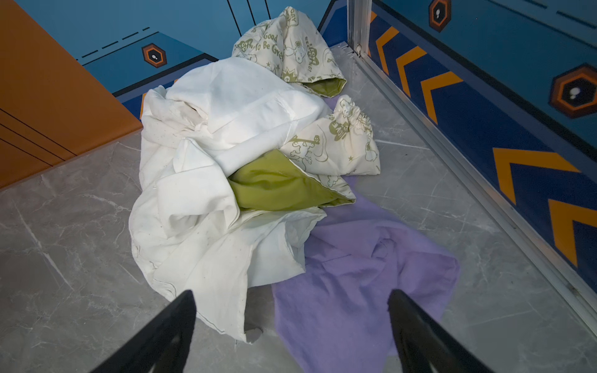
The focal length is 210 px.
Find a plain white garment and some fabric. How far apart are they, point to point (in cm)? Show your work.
Plain white garment: pixel (229, 113), depth ~ 26.1 cm
Fabric: pixel (284, 44), depth ~ 37.6 cm
Offset in the image plane ~ 16.4 cm
Depth offset = 37.6 - 26.1 = 11.5 cm
Total distance = sqrt(offset in the image plane**2 + depth offset**2) = sqrt(16.4**2 + 11.5**2) = 20.0 cm
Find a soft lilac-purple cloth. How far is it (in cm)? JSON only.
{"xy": [367, 255], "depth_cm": 24.3}
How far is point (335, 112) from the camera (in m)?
0.285
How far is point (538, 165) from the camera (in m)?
0.250
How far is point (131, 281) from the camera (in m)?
0.323
